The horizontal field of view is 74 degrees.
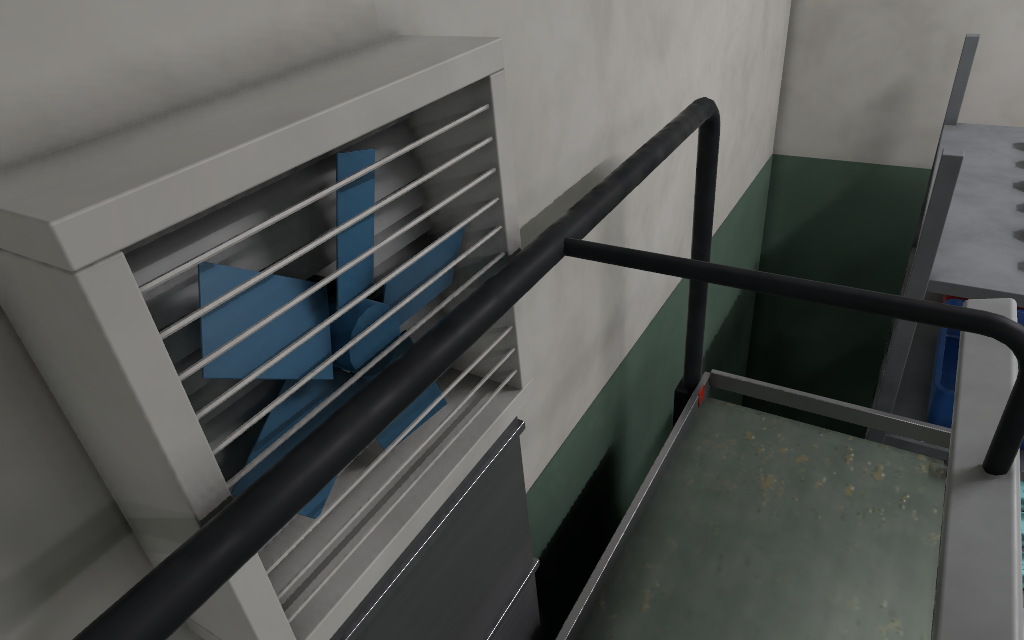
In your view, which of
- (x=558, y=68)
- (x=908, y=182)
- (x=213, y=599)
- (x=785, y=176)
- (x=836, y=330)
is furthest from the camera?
(x=836, y=330)

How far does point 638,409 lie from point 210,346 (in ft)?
3.931

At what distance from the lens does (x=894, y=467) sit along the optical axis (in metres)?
1.095

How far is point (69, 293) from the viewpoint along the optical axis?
0.321 metres

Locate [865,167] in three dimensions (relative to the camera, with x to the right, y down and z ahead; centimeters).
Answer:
(108.6, -46.9, 208.2)

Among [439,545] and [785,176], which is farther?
[785,176]

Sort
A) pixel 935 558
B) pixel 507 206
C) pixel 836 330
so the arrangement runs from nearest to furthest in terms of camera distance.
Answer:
pixel 507 206, pixel 935 558, pixel 836 330

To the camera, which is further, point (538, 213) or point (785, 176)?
point (785, 176)

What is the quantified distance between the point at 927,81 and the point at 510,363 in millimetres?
1794

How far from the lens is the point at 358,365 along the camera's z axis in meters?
0.529

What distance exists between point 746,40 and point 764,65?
0.249 m

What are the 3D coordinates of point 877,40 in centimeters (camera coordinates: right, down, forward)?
(102.5, -78.4, 190.1)

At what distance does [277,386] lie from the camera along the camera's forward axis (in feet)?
1.806

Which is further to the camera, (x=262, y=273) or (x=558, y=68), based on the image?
(x=558, y=68)

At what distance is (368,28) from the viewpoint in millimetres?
577

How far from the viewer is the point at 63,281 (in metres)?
0.317

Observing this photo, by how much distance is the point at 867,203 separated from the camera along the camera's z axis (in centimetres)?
213.2

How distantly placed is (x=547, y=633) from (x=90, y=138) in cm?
119.4

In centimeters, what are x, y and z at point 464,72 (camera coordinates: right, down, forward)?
(-3.7, -19.1, 52.4)

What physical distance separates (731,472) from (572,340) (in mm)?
342

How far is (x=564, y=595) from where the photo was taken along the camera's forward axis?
134.6cm

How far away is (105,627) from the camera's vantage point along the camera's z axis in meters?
0.324

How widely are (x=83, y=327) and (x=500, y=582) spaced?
0.597m
